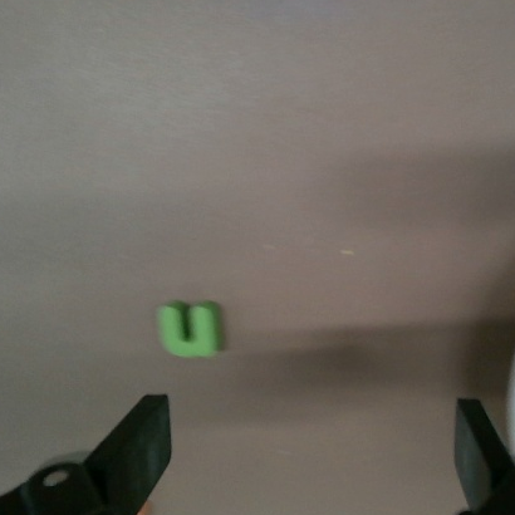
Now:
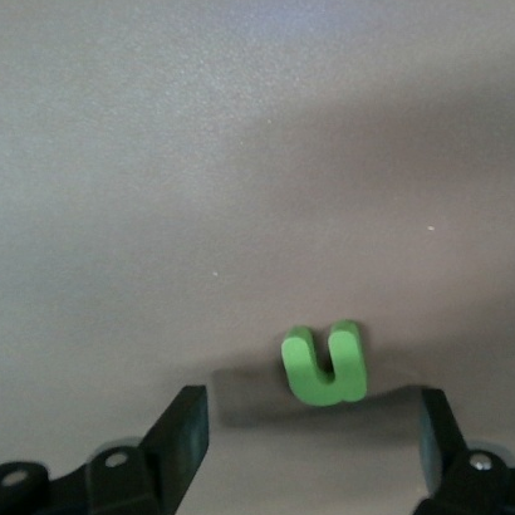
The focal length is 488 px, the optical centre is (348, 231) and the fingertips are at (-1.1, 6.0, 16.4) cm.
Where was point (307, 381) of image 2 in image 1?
[174, 338]
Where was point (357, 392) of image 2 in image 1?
[206, 350]
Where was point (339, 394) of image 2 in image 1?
[196, 350]
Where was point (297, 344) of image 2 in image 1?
[169, 312]
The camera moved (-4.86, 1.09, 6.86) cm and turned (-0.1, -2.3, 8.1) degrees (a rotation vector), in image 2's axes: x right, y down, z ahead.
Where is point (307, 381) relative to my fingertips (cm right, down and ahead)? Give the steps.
In image 1: (174, 338)
Lens distortion: small
Without the rotation = (174, 338) rotated by (0.1, 2.3, -8.1) degrees = (212, 358)
Disparity in x = 212 − 307 = -95 px
Pixels from centre = 212 − 348 = -136 px
Depth = (focal length × move right − pixels from centre × move ahead) / disparity = (488 × (-4.86) − (-136) × 6.86) / (-95) = (-2371.68 − (-932.96)) / (-95) = -1438.72 / (-95) = 15.1 cm
Right of the camera = (x − centre x) × depth / focal length = (307 − 348) × 15.1 / 488 = -1.3 cm
Down from the camera = (y − centre y) × depth / focal length = (381 − 231) × 15.1 / 488 = 4.6 cm
Offset = (right, down, depth) − fingertips = (-1.3, 4.6, 15.1) − (-1.1, 6.0, 16.4) = (-0.2, -1.4, -1.3) cm
Between the fingers? maybe
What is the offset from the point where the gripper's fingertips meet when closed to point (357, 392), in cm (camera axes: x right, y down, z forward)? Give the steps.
In image 1: (206, 350)
Lens distortion: small
Without the rotation = (206, 350) rotated by (0.1, 2.3, -8.1) degrees = (245, 365)
Disparity in x = 245 − 357 = -112 px
Pixels from centre = 245 − 348 = -103 px
Depth = (focal length × move right − pixels from centre × move ahead) / disparity = (488 × (-4.86) − (-103) × 6.86) / (-112) = (-2371.68 − (-706.58)) / (-112) = -1665.1 / (-112) = 14.9 cm
Right of the camera = (x − centre x) × depth / focal length = (357 − 348) × 14.9 / 488 = 0.3 cm
Down from the camera = (y − centre y) × depth / focal length = (392 − 231) × 14.9 / 488 = 4.9 cm
Offset = (right, down, depth) − fingertips = (0.3, 4.9, 14.9) − (-1.1, 6.0, 16.4) = (1.4, -1.1, -1.5) cm
Between the fingers? maybe
